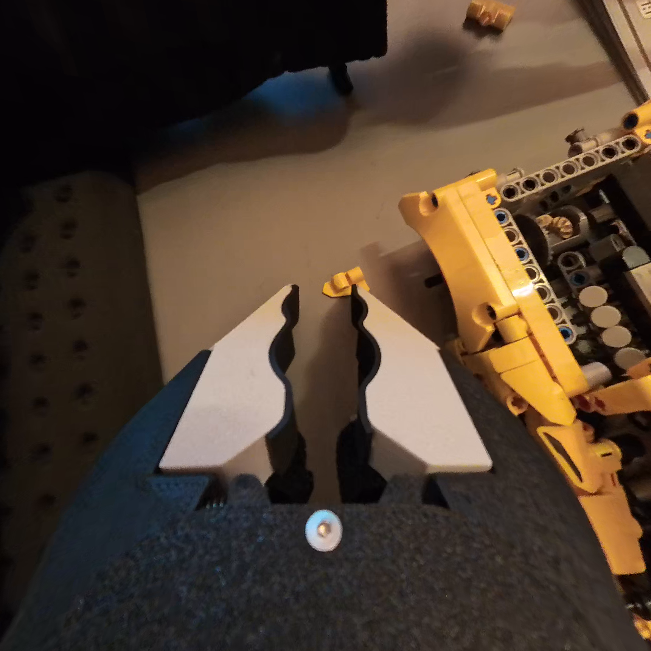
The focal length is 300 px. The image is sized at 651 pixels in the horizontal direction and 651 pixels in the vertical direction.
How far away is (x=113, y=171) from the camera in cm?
17.3

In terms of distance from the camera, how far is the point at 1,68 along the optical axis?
0.125 m

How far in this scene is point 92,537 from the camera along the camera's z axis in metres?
0.053

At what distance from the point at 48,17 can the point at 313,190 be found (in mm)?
121

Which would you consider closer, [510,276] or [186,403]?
[186,403]

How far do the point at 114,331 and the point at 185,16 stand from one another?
5.54 inches

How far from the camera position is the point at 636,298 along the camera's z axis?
4.27 inches

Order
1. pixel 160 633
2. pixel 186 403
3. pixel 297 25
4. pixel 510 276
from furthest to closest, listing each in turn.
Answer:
pixel 297 25, pixel 510 276, pixel 186 403, pixel 160 633

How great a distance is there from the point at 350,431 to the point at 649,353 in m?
0.120

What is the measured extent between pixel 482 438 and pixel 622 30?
24.2 centimetres

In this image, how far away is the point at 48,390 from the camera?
14.7 cm

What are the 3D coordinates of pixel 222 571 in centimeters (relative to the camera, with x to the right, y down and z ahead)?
(-1.5, 3.6, 4.6)

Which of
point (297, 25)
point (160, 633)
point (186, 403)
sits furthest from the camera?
point (297, 25)

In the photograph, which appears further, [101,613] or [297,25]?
[297,25]

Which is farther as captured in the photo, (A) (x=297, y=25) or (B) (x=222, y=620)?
(A) (x=297, y=25)

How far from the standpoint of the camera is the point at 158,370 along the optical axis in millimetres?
162

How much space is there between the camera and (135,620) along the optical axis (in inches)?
1.65

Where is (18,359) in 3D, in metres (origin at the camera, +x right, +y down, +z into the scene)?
(-0.149, 0.016, 0.151)

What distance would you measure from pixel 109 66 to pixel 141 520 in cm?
17.9

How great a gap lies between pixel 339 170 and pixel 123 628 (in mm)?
187

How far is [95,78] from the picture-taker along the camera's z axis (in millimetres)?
136

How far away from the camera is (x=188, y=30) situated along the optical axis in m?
0.128

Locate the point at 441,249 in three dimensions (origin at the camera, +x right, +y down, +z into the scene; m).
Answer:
(0.045, -0.030, 0.117)
